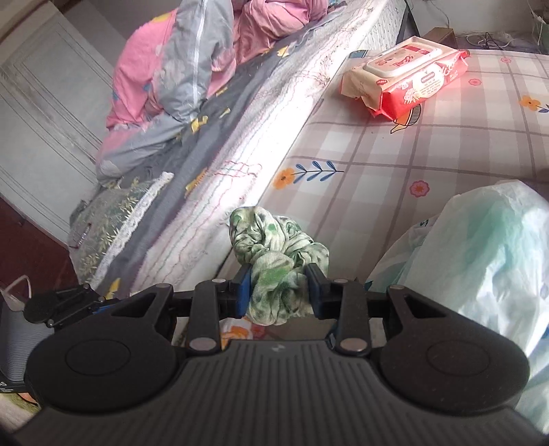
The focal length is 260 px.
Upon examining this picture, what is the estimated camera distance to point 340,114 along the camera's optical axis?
0.37 meters

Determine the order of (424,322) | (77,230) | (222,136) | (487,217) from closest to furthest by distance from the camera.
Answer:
(424,322) < (487,217) < (222,136) < (77,230)

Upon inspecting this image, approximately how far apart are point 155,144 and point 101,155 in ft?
1.12

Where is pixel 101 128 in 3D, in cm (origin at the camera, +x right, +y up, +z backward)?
(-177.4, 81.2, -202.5)

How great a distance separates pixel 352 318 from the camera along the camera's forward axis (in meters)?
0.07

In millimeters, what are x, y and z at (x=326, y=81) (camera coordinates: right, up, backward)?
(89, 238, -429)

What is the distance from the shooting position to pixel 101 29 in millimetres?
2128

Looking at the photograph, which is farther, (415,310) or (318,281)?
(318,281)

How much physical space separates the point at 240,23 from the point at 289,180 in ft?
2.66

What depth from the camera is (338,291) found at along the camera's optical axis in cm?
9.6

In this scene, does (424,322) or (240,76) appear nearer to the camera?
(424,322)

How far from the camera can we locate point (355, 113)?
357 millimetres

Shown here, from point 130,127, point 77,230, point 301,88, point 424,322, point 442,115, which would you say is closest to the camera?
point 424,322

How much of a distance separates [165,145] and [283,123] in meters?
0.60

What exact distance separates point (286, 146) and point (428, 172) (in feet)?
0.69

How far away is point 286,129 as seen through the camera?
14.75 inches

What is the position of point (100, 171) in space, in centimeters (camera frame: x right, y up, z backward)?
(-76.6, 16.5, -90.6)

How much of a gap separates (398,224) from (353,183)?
80mm

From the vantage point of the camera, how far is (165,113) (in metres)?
0.79

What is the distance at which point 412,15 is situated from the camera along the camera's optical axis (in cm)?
115.0

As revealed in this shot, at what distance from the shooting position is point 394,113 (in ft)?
0.97

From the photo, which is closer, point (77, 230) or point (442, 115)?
point (442, 115)

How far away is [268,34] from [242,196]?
2.588 ft
